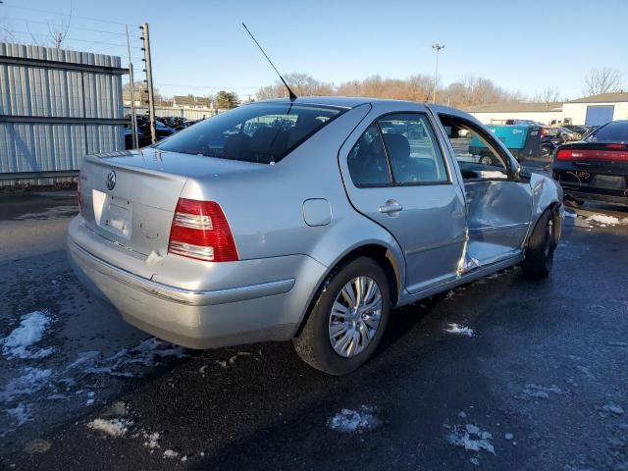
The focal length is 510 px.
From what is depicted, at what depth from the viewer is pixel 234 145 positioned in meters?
3.18

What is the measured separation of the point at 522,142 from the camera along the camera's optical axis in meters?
20.5

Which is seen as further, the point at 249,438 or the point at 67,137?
the point at 67,137

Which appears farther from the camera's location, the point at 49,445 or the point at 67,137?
the point at 67,137

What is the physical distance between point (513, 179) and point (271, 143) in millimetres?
2638

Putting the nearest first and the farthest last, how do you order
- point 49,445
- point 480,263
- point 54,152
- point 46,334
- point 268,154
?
point 49,445
point 268,154
point 46,334
point 480,263
point 54,152

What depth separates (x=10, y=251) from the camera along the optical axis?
554 cm

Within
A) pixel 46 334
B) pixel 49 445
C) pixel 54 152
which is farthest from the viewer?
pixel 54 152

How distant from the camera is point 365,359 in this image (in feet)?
10.7

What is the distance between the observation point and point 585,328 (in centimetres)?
403

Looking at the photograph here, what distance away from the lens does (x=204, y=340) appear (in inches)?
98.6

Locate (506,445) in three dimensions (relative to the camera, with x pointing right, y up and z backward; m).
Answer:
(0.95, -1.04, -2.50)

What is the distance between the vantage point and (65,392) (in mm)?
2840

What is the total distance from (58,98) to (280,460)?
10044 millimetres

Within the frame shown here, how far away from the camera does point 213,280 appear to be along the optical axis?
2.39 meters

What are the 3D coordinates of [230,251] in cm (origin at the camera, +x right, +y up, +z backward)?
(-40, -8, -242)

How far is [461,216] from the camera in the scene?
12.4ft

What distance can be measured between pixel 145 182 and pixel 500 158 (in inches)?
128

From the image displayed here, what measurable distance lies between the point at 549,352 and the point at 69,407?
122 inches

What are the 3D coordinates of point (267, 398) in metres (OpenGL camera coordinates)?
(-0.26, -0.92, -2.86)

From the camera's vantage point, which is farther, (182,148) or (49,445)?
(182,148)

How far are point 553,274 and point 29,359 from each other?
4999 millimetres

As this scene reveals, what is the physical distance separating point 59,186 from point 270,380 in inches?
358
